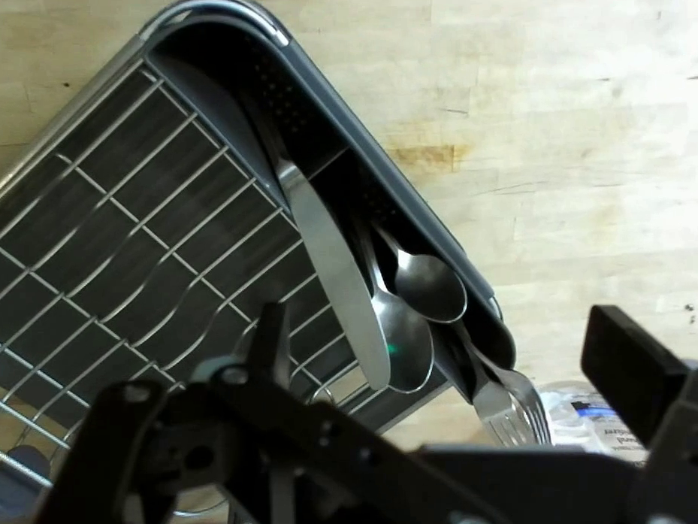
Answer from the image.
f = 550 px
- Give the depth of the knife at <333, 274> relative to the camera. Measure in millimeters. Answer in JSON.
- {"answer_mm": 286}
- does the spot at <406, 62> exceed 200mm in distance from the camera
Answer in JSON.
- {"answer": true}
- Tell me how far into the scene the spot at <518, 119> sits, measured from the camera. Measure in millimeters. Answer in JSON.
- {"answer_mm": 463}
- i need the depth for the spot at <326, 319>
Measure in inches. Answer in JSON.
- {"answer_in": 18.5}
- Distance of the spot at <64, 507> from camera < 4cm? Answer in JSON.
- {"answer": false}
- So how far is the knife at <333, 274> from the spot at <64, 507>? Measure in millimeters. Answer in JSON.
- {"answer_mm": 212}
